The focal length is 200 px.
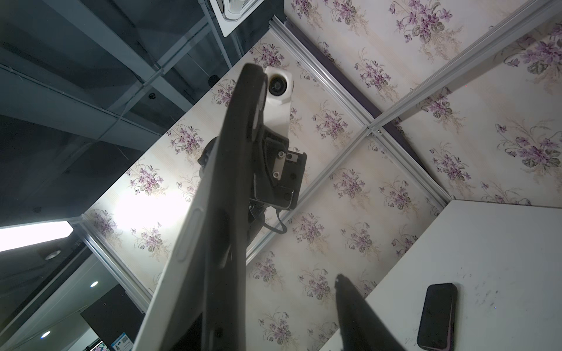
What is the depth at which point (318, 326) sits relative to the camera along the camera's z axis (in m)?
0.739

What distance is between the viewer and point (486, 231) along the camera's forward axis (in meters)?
0.523

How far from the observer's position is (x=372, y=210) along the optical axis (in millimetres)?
773

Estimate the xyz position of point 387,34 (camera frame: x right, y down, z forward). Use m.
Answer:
(0.286, -0.356, 0.536)

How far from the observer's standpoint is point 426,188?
0.754 meters

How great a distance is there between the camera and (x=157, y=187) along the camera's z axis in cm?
75.7

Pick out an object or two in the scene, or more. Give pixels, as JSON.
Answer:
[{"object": "tilted phone case", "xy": [234, 146]}]

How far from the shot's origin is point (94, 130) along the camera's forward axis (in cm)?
212.4

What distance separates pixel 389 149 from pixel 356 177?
15.8 cm

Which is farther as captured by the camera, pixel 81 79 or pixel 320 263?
pixel 81 79

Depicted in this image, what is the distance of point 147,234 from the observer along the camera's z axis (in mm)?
746

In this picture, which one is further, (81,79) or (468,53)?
(81,79)

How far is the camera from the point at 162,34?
222.6cm

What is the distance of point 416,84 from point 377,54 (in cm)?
14.2

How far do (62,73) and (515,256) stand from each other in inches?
133.16

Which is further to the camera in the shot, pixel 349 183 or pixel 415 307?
pixel 349 183

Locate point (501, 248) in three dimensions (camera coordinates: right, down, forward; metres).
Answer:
(0.515, 0.163, 0.463)

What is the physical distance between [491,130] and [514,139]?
44mm
